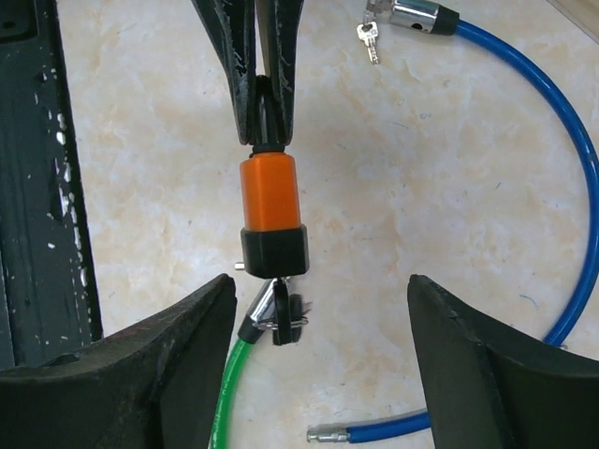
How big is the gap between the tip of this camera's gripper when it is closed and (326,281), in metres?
0.20

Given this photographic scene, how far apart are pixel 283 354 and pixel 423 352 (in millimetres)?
234

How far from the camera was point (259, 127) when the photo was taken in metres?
0.14

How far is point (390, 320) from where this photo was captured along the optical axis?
33.9 cm

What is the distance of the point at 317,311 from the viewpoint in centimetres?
34.3

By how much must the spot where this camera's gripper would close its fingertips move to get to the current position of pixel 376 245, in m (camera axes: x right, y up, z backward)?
(0.058, 0.003, -0.199)

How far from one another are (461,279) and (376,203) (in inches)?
3.90

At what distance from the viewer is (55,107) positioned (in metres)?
0.38

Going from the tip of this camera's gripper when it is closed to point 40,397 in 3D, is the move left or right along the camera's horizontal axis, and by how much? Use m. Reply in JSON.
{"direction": "left", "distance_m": 0.040}

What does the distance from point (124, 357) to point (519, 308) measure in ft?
1.13

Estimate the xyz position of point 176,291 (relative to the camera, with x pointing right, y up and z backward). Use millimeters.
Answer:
(-103, -57, -352)

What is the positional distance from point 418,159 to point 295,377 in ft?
0.71

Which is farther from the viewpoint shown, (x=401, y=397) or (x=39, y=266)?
(x=39, y=266)

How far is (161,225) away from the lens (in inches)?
14.18

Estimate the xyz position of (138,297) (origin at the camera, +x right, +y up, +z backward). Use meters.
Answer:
(-0.135, -0.062, -0.353)

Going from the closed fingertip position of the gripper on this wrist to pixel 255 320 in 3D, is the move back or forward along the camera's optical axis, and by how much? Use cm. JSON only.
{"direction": "forward", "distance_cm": 17.6}

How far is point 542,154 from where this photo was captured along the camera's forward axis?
350 millimetres

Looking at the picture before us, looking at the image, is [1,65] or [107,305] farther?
[1,65]

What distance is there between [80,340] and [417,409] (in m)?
0.29

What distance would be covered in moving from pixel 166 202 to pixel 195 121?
77 millimetres

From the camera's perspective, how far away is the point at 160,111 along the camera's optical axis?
374mm

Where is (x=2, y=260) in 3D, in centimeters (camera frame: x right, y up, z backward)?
(-24.7, -3.0, -35.8)

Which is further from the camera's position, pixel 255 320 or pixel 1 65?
pixel 1 65

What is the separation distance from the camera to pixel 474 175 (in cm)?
35.1

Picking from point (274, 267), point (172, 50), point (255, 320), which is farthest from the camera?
point (172, 50)

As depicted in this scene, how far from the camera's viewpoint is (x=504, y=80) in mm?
361

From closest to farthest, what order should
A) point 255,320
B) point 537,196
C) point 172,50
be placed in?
point 255,320, point 537,196, point 172,50
